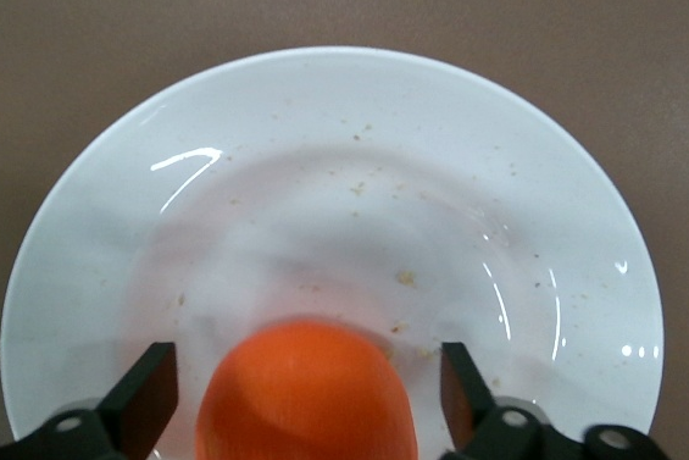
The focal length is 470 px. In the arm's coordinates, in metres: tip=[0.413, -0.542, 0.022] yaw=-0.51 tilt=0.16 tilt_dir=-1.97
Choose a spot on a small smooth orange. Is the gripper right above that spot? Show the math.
Small smooth orange: at (306, 391)
Spot straight below the gripper: (309, 354)
Offset right in the image ≈ 0.000 m
Offset up in the image ≈ 0.004 m
Image right, in the arm's axes = (cos(yaw), sin(yaw)) = (cos(-0.51), sin(-0.51)) = (0.873, -0.488)
Image up, in the arm's axes = (-sin(yaw), cos(yaw)) = (0.488, 0.873)
Move = offset right × image right + offset up × image up = 0.000 × (0.873, -0.488) + 0.004 × (0.488, 0.873) = (0.002, 0.003) m
Target = tip + move = (0.413, -0.542) + (0.002, 0.003) = (0.415, -0.539) m
Length of the move = √(0.002² + 0.003²) = 0.004 m
Lined up (within 0.02 m)? 0.004 < 0.02, so yes
